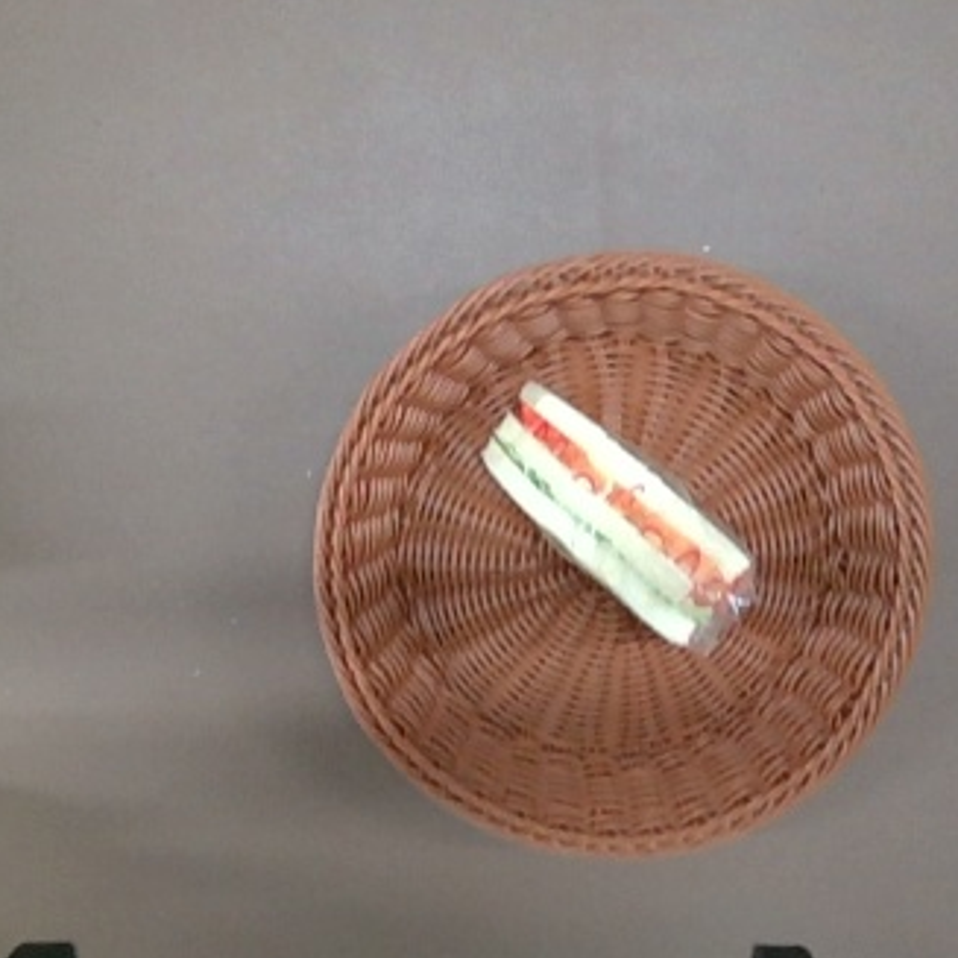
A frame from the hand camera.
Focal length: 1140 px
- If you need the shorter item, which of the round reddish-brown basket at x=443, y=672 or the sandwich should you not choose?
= the round reddish-brown basket
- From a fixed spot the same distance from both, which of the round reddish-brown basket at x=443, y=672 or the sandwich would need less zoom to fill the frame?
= the round reddish-brown basket
